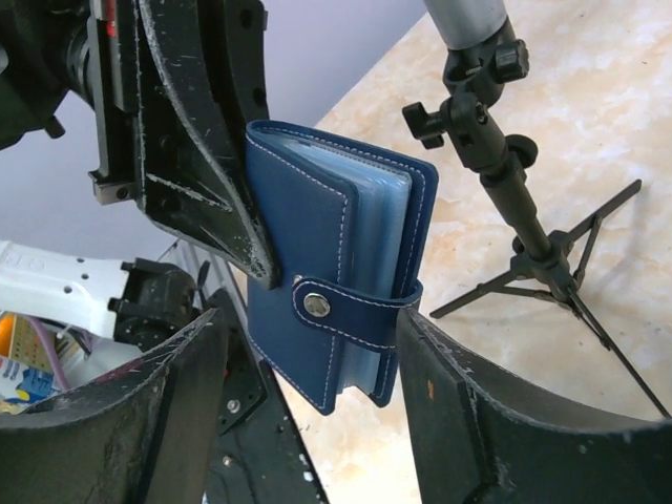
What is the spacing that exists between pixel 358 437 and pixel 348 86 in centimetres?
56.5

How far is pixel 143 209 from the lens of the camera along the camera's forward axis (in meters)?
0.214

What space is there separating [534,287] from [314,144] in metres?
0.261

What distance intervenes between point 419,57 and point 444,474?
631 mm

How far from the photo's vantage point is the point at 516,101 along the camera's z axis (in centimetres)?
47.8

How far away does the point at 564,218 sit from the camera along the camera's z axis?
375mm

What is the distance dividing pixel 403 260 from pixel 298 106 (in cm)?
62.7

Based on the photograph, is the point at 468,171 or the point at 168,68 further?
the point at 468,171

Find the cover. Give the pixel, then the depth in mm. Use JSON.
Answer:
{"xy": [331, 263], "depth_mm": 155}

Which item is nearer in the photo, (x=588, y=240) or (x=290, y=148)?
(x=290, y=148)

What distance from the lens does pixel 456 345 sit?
110 mm

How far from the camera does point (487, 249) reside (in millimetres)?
403

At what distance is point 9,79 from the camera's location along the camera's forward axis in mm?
242

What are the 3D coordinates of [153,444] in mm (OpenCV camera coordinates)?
(-32, 34, 78)

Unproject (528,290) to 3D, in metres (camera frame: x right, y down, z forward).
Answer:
(0.142, 0.028, 0.339)

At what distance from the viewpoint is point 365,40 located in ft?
2.363

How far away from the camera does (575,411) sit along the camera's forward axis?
0.237ft
